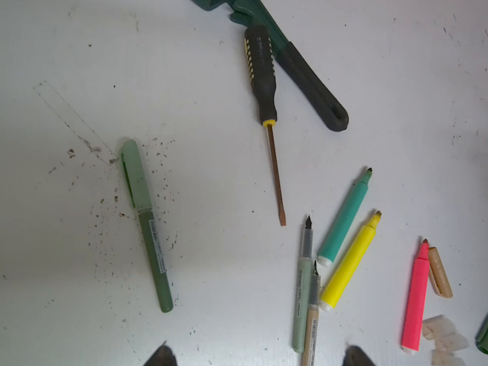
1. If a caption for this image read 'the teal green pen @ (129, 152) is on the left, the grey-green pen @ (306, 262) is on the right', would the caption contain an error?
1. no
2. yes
1. no
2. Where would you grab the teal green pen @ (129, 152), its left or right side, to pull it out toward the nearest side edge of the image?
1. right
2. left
2. left
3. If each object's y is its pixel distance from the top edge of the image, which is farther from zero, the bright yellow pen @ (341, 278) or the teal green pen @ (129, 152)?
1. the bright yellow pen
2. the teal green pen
1. the bright yellow pen
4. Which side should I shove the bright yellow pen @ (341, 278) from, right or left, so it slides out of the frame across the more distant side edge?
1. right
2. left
1. right
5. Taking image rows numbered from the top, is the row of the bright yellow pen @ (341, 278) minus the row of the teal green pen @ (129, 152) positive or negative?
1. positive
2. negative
1. positive
